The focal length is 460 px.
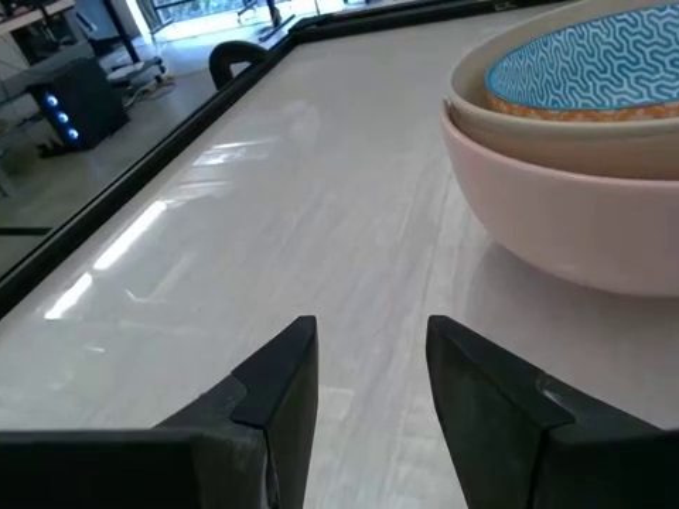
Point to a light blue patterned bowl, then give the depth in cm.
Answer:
(637, 57), 23.8 cm

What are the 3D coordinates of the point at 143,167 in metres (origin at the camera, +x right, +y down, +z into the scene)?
(-0.198, -0.088, 0.457)

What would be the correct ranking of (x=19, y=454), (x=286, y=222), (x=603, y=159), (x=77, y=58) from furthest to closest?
1. (x=77, y=58)
2. (x=286, y=222)
3. (x=603, y=159)
4. (x=19, y=454)

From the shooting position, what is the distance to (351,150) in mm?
399

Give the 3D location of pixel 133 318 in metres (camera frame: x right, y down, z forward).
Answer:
(-0.130, 0.041, 0.285)

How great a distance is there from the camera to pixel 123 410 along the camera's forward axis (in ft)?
0.74

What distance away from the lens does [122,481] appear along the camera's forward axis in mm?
35

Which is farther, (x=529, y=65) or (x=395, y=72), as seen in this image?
(x=395, y=72)

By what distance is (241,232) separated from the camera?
336 millimetres

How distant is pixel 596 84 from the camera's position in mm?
243

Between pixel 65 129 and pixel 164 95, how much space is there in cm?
89.3

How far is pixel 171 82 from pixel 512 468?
13.090 feet

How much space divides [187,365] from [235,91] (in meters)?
0.46

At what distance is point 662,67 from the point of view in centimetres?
23.2

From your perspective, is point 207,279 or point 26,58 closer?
point 207,279

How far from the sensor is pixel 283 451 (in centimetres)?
6.7

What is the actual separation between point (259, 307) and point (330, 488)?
117 millimetres

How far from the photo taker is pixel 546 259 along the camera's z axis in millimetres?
177

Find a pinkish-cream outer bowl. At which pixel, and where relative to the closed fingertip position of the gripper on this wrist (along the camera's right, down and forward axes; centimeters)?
[607,212], offset (7.7, -3.3, 3.5)
